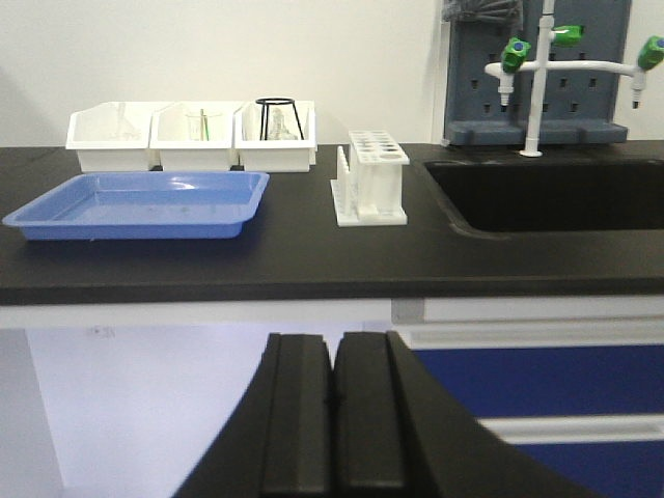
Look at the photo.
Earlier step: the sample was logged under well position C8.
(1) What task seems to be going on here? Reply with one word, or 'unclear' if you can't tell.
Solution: Unclear
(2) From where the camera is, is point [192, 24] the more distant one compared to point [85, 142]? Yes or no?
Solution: yes
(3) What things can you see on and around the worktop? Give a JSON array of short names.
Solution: ["blue tray", "three white bins", "white rack", "black sink", "white taps with green handles", "grey pegboard"]
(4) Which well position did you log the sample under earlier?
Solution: Well C8
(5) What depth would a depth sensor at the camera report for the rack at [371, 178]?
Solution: The rack at [371, 178] sits about 73.4 cm away.
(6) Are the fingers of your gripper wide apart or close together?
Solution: Close together
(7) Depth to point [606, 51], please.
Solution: Its depth is about 117.2 cm.
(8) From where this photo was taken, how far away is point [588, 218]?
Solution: The depth is 110.4 cm.
